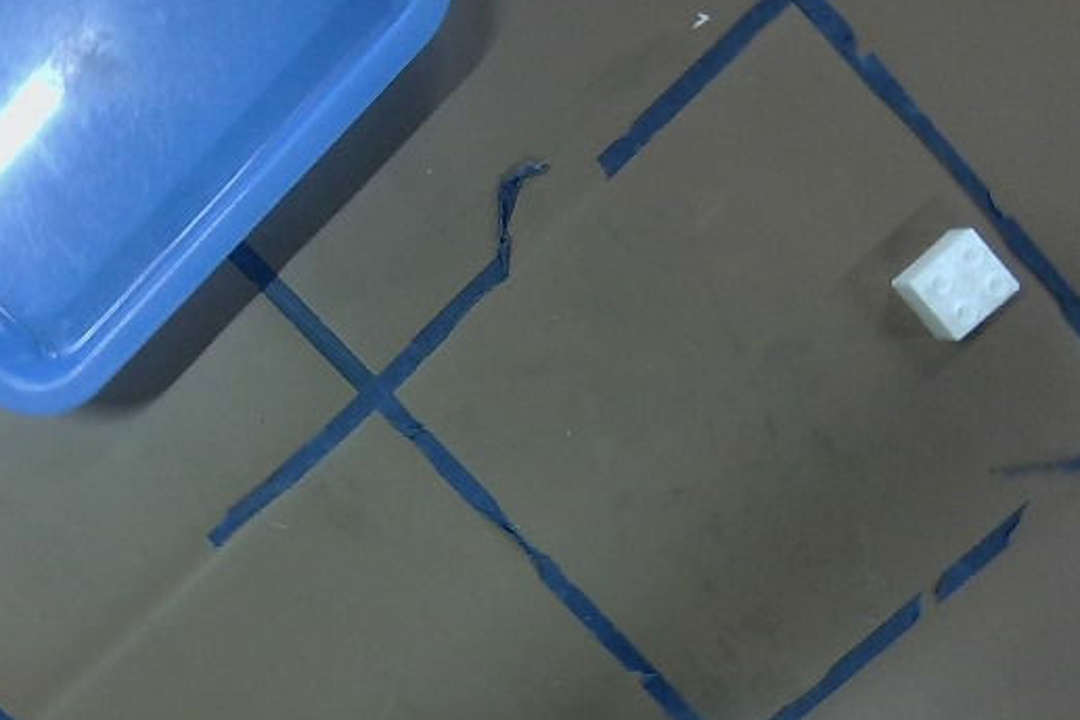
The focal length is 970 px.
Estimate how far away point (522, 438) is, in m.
0.427
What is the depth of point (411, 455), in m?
0.431
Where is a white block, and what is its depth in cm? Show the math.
Pixel: (957, 281)
Endpoints: (926, 251), (985, 319)
Size in the image = √((985 − 926)² + (319 − 251)²) = 90 px
True size ≈ 3.6 cm
Distance from the camera = focal length × true size ÷ size in the image = 970 × 3.6 ÷ 90 = 38.8 cm
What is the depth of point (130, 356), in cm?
40.8
